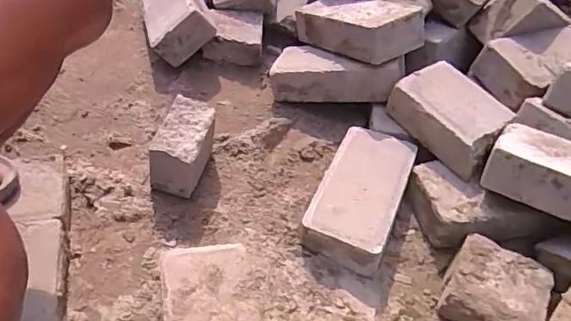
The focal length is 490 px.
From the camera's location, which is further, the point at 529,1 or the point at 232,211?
the point at 529,1

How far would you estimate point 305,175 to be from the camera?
760 millimetres

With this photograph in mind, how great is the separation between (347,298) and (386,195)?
141 mm

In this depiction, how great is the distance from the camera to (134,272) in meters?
0.622

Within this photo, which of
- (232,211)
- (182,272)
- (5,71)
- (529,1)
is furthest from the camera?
(529,1)

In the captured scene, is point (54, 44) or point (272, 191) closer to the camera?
point (54, 44)

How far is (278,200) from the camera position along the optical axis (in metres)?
0.724

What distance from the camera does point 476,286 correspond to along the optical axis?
622 millimetres

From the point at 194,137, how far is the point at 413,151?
32.5 cm

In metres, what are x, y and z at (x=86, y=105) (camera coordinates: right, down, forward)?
(-0.331, -0.092, 0.785)

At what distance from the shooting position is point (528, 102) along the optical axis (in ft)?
2.395

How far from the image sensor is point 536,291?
0.623 metres

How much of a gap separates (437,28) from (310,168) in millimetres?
354

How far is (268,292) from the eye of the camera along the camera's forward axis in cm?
63.2

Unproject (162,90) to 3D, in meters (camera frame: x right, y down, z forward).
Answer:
(-0.215, -0.121, 0.827)

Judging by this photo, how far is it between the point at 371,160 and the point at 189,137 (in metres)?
0.263

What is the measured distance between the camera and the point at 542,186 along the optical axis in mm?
626

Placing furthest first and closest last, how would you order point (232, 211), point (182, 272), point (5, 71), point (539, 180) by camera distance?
1. point (232, 211)
2. point (539, 180)
3. point (182, 272)
4. point (5, 71)

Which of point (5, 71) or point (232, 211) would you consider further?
point (232, 211)

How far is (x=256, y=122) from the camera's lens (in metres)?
0.815

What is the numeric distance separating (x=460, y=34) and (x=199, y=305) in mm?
630

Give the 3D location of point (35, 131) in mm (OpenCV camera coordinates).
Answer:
(-389, -45, 730)

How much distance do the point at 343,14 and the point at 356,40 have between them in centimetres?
7.2
